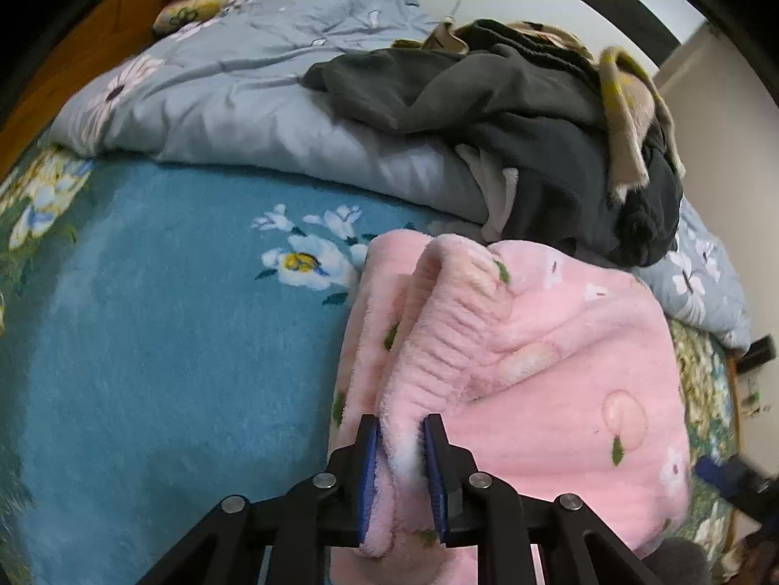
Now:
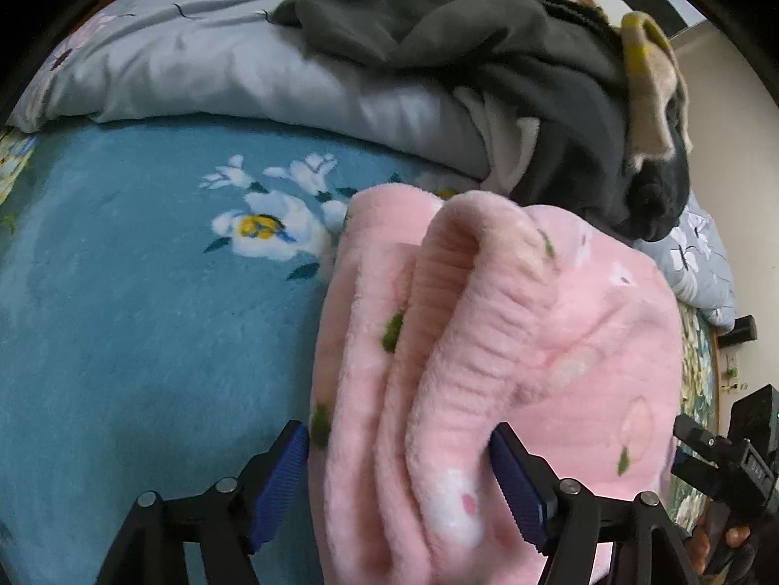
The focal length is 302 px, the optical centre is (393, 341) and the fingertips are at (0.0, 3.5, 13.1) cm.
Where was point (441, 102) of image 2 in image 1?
[445, 159]
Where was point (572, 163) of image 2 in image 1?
[550, 202]
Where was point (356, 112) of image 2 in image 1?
[376, 170]
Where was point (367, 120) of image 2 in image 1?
[384, 177]
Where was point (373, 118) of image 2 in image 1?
[390, 175]
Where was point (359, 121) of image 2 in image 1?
[378, 178]
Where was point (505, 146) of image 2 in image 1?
[497, 194]
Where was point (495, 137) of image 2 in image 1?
[489, 187]
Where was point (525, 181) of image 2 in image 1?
[513, 222]
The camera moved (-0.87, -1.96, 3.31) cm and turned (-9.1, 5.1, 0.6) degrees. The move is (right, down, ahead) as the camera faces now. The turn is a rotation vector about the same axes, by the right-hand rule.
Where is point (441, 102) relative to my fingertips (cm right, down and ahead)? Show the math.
Same point in image 1: (445, 159)
Lens distortion: too large to triangulate
Depth ≈ 13.9 cm
Right of the camera ≈ 2.9 cm
Down from the camera ≈ -14.5 cm
Offset = (right, down, depth) − fingertips = (2.9, -14.5, 13.9) − (0.0, 3.5, 13.1) = (2.9, -18.0, 0.8) cm
Between the fingers? no
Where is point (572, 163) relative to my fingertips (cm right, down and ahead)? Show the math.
Same point in image 1: (550, 202)
Lens distortion: too large to triangulate
Depth ≈ 13.6 cm
Right of the camera ≈ 10.9 cm
Down from the camera ≈ -10.8 cm
Offset = (right, down, depth) − fingertips = (10.9, -10.8, 13.6) − (0.0, 3.5, 13.1) = (10.9, -14.3, 0.5) cm
Between the fingers? no
